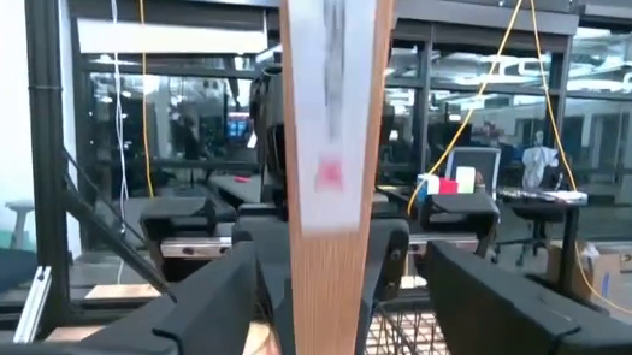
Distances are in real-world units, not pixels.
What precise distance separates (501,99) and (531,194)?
1534 millimetres

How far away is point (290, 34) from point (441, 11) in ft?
12.896

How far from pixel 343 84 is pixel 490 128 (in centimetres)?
435.8

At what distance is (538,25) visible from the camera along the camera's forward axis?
3773 mm

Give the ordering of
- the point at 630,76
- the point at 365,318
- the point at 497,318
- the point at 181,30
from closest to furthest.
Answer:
the point at 497,318 < the point at 365,318 < the point at 181,30 < the point at 630,76

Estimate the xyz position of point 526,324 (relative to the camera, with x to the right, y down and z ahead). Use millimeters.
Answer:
(35, 25, 64)

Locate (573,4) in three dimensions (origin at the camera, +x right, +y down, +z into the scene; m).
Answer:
(2.470, -1.663, 3.789)

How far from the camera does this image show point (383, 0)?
83 millimetres

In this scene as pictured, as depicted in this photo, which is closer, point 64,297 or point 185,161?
point 64,297

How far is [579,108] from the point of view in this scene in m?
4.159

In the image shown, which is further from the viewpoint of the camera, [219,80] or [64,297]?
[219,80]

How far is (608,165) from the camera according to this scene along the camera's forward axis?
14.079 feet

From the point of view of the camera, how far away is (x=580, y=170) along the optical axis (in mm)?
4247

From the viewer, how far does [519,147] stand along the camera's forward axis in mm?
4089

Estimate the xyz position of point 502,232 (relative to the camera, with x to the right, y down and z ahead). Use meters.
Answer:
(1.886, 0.562, 3.946)

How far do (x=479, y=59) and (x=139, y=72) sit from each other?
327.2cm

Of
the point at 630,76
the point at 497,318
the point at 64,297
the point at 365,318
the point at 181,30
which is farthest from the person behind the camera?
the point at 630,76

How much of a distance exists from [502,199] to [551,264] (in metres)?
1.143

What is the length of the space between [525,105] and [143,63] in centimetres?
376.5

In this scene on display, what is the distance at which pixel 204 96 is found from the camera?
3.596 metres

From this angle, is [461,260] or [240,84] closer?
[461,260]

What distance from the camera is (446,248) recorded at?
9.8 cm

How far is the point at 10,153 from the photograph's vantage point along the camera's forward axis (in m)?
3.024
